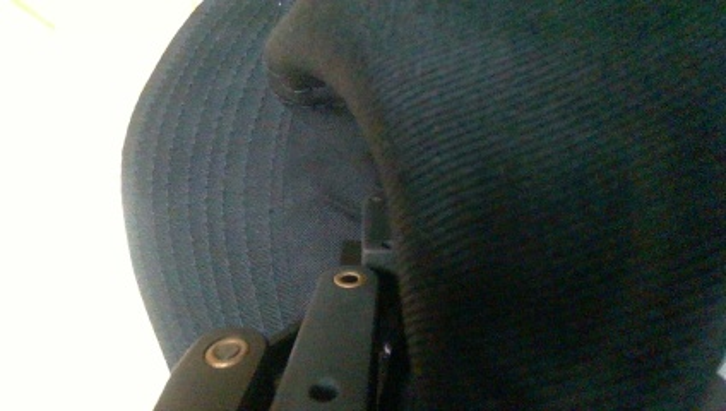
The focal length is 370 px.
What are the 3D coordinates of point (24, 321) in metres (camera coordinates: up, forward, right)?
(-0.063, 0.204, -0.186)

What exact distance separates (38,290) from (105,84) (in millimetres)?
123

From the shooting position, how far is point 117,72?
21.8 centimetres

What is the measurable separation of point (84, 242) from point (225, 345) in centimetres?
19.7

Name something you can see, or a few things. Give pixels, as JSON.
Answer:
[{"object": "crown fabric", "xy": [555, 197]}, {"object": "stitched brim", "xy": [213, 213]}]

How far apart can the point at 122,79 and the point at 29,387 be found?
18.0cm

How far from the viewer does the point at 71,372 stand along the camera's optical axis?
0.20 meters

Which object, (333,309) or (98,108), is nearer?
(333,309)

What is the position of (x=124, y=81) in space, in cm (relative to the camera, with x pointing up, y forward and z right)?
(7.4, 21.8, -14.0)

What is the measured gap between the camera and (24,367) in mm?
203

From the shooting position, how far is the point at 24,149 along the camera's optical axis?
209mm

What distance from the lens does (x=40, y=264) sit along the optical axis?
207 millimetres

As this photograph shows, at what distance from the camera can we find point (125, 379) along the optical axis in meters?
0.21

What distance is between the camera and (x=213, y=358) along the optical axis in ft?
0.20

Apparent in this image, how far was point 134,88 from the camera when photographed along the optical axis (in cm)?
21.8

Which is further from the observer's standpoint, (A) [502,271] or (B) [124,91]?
(B) [124,91]

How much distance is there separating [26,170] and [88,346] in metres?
0.11
